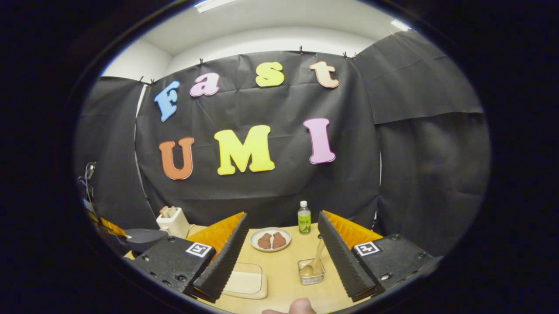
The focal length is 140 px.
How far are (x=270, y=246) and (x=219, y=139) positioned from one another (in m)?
0.74

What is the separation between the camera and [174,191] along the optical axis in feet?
2.50

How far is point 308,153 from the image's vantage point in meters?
0.83

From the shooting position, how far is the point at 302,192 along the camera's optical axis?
2.723ft

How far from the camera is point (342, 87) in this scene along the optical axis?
0.84 m

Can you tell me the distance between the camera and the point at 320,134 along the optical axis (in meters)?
0.82

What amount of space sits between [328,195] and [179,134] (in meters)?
1.10

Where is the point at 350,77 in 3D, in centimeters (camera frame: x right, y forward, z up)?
(56.3, 84.2, 75.1)

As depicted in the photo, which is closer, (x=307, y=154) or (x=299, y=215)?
(x=299, y=215)

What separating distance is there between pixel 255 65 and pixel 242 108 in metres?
0.45

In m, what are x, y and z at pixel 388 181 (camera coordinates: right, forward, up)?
(0.749, 0.742, -0.168)

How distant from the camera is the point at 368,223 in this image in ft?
2.78

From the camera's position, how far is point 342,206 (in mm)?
839

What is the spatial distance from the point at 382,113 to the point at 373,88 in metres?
0.26

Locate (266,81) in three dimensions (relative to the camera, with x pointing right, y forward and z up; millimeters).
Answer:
(-98, 833, 616)

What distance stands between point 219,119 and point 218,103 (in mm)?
134

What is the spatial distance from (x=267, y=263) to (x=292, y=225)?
1.438 ft

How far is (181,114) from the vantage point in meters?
0.76

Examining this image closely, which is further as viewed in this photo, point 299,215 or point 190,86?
point 190,86

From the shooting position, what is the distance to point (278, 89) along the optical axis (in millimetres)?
835

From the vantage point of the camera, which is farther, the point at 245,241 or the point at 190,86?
the point at 190,86
